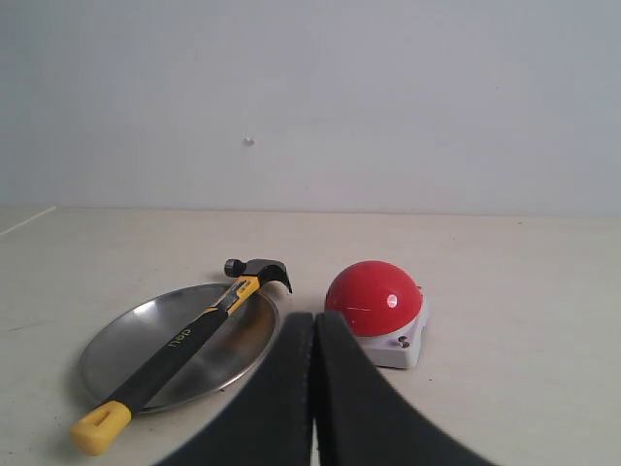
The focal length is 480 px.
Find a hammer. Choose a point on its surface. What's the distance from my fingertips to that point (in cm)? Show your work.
Where the fingertips would meet: at (315, 349), depth: about 12.0 cm
Hammer: at (95, 431), depth: about 36.3 cm
Ahead = object depth - fingertip depth = 36.3 - 12.0 = 24.3 cm
Right of the fingertips: about -16.3 cm
Down from the fingertips: about 12.9 cm
Straight-line distance = sqrt(ahead^2 + right^2 + down^2) = sqrt(24.3^2 + (-16.3)^2 + 12.9^2) = 32.0 cm
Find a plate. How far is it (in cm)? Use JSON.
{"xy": [132, 337], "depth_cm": 52.4}
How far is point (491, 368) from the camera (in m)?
0.412
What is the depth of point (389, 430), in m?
0.068
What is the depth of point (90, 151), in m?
0.919
